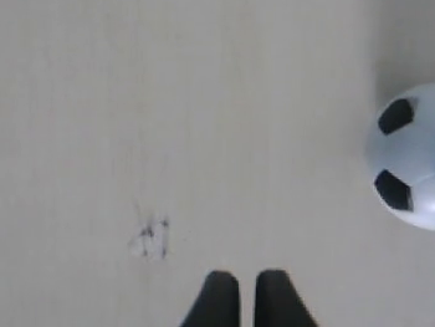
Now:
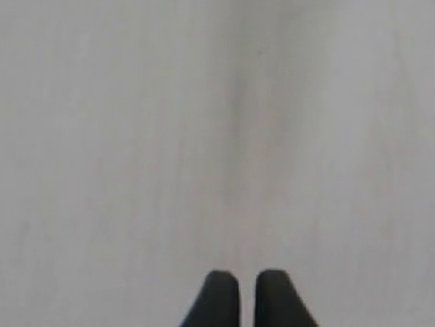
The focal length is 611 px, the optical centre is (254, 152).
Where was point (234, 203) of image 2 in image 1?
[115, 120]
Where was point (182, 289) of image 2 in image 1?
[80, 198]
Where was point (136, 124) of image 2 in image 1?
[24, 59]
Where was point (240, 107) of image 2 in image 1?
[110, 38]
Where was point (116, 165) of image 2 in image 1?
[11, 96]
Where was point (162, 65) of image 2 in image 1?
[40, 6]
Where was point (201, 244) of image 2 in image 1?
[92, 158]
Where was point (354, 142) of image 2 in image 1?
[210, 60]
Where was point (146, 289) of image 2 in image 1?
[49, 200]
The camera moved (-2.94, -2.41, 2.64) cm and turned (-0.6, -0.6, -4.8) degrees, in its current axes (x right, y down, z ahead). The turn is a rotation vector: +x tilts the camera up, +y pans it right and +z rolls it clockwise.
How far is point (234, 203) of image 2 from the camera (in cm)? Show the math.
In image 1: (115, 120)
Lens distortion: small
With the camera's turn undone = (115, 120) rotated by (0.6, 0.6, 4.8) degrees = (125, 102)
Parallax in x = 125 - 234 = -109 px
Pixels from centre = 125 - 254 = -129 px
Depth = (focal length × move right - pixels from centre × move ahead) / parallax = (611 × (-2.94) - (-129) × 2.64) / (-109) = (-1796.34 - (-340.56)) / (-109) = -1455.78 / (-109) = 13.4 cm
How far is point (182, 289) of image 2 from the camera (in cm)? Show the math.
In image 1: (80, 198)
Lens distortion: small
With the camera's turn undone = (80, 198) rotated by (0.6, 0.6, 4.8) degrees = (84, 177)
Parallax in y = 177 - 289 = -112 px
Pixels from centre = 177 - 152 = 25 px
Depth = (focal length × move down - pixels from centre × move ahead) / parallax = (611 × (-2.41) - 25 × 2.64) / (-112) = (-1472.51 - 66) / (-112) = -1538.51 / (-112) = 13.7 cm
